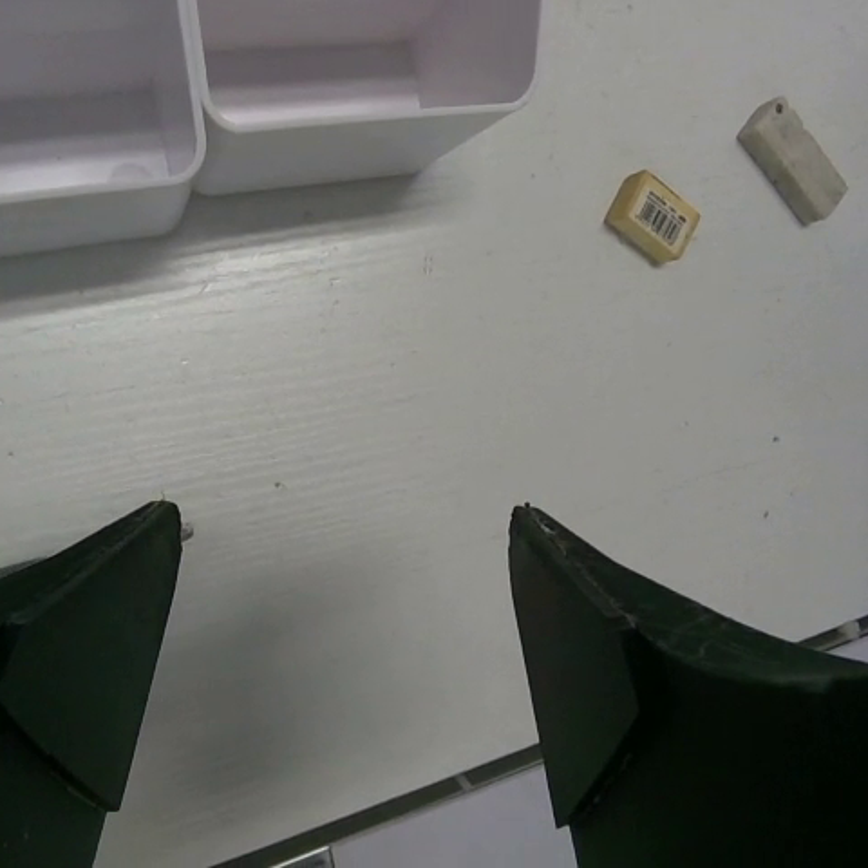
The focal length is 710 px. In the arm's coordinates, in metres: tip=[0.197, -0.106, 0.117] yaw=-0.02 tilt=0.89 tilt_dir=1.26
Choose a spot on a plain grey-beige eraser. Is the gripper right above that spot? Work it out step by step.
Plain grey-beige eraser: pixel (794, 161)
Where the gripper would land: (250, 473)
Gap right in the picture ≈ 0.233 m
Gap up in the picture ≈ 0.132 m
Picture right, in the arm's axes = (cos(yaw), sin(yaw)) = (cos(-0.02), sin(-0.02)) = (1.000, -0.020)
Picture up, in the arm's axes = (-sin(yaw), cos(yaw)) = (0.020, 1.000)
Move = gap right × picture right + gap up × picture up = 0.233 × (1.000, -0.020) + 0.132 × (0.020, 1.000) = (0.236, 0.127) m
Goal = tip + move = (0.197, -0.106) + (0.236, 0.127) = (0.433, 0.021) m
Distance to move = √(0.236² + 0.127²) = 0.268 m
Lined up (within 0.02 m)? 0.268 ≥ 0.02, so no
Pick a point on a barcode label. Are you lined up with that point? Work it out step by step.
Barcode label: pixel (651, 216)
Where the gripper would land: (250, 473)
Gap right in the picture ≈ 0.157 m
Gap up in the picture ≈ 0.100 m
Picture right, in the arm's axes = (cos(yaw), sin(yaw)) = (cos(-0.02), sin(-0.02)) = (1.000, -0.020)
Picture up, in the arm's axes = (-sin(yaw), cos(yaw)) = (0.020, 1.000)
Move = gap right × picture right + gap up × picture up = 0.157 × (1.000, -0.020) + 0.100 × (0.020, 1.000) = (0.159, 0.097) m
Goal = tip + move = (0.197, -0.106) + (0.159, 0.097) = (0.356, -0.009) m
Distance to move = √(0.159² + 0.097²) = 0.186 m
Lined up (within 0.02 m)? 0.186 ≥ 0.02, so no
